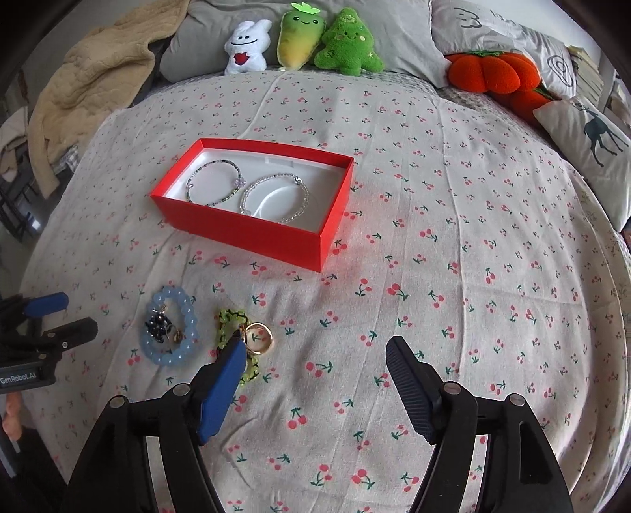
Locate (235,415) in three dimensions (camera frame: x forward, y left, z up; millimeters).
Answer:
(149, 59, -100)

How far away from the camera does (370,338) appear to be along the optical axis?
0.174m

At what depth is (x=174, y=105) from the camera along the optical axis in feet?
1.110

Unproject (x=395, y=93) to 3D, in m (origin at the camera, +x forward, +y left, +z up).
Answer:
(0.314, -0.136, 0.318)

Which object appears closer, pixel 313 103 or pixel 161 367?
pixel 161 367

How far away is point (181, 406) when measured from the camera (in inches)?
2.46

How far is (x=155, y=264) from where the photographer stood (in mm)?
206

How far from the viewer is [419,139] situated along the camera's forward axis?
0.959 feet

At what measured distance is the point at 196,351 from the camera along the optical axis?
0.562ft

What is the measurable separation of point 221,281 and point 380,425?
17.1 centimetres

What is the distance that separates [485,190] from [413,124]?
0.475 ft

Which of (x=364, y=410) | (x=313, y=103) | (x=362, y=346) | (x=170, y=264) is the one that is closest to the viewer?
(x=364, y=410)

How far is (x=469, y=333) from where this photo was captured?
172 mm

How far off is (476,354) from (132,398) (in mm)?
295

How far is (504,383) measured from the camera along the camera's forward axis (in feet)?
0.489

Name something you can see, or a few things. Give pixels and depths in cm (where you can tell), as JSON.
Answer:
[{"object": "clear beaded bracelet", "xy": [274, 197]}, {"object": "red box", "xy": [252, 233], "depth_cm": 18.5}, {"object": "deer pillow", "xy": [592, 130]}, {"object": "orange pumpkin cushion", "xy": [493, 75]}, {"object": "gold ring", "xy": [256, 336]}, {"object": "dark beaded bracelet", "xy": [215, 180]}]

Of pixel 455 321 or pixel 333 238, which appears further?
pixel 333 238

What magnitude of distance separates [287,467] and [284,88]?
498 millimetres
